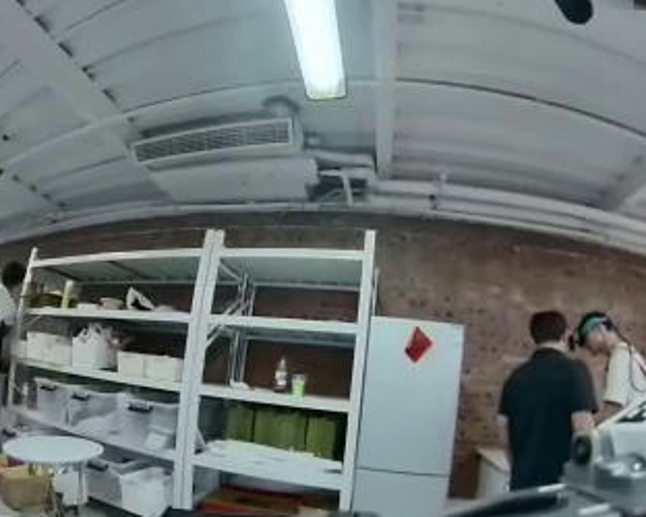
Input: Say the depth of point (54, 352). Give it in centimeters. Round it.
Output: Depth: 191cm.
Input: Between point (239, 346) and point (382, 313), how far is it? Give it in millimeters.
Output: Straight line: 1112mm.
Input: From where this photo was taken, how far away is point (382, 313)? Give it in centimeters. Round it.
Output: Estimated at 230cm.
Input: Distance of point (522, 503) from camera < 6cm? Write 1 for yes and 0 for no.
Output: 0
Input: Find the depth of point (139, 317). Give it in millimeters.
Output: It's 1896mm away.
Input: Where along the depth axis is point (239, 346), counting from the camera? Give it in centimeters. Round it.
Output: Roughly 226cm.
